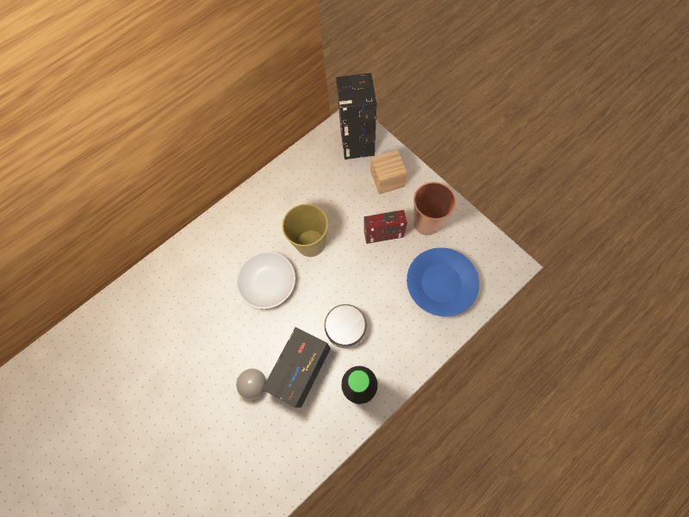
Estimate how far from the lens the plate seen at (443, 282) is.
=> roughly 88.1 cm
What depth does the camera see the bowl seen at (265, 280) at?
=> roughly 90.0 cm
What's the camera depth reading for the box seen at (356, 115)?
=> roughly 85.0 cm
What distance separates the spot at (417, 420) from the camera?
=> roughly 136.1 cm
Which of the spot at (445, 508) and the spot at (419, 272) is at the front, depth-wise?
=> the spot at (419, 272)
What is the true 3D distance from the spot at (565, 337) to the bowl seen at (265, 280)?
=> roughly 108.2 cm
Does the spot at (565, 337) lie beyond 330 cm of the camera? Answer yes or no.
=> no
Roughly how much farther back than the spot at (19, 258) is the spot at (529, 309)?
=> roughly 61.1 cm
